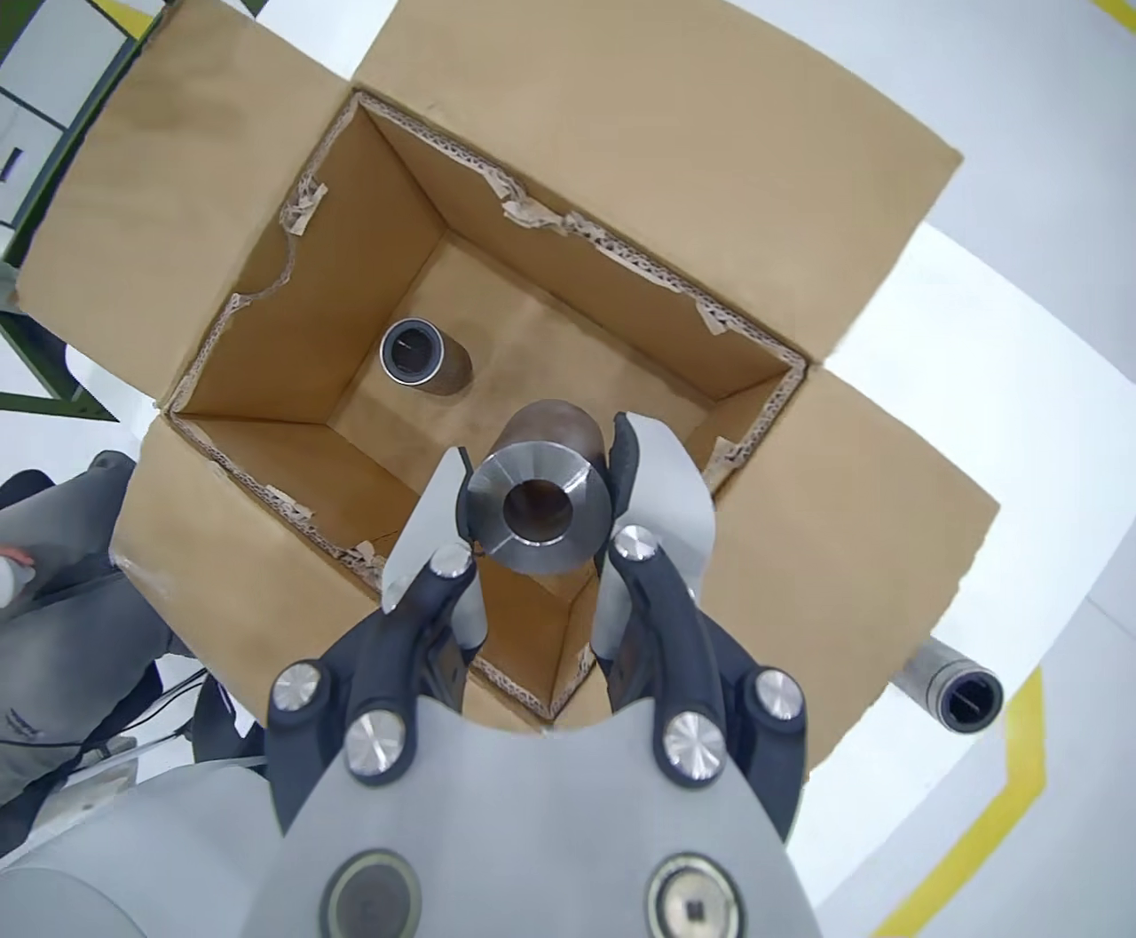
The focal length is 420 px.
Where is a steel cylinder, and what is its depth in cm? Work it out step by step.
Pixel: (541, 509)
Opposite edges: (467, 498), (605, 479)
Size in pixels = sqrt((605 - 467)**2 + (498 - 479)**2) = 139 px
Physical size ~ 3.5 cm
Distance from the camera = focal length * physical size / size in pixels = 420 * 3.5 / 139 = 10.6 cm
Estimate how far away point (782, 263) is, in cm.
19.5
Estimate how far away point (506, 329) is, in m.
0.376
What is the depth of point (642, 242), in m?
0.207
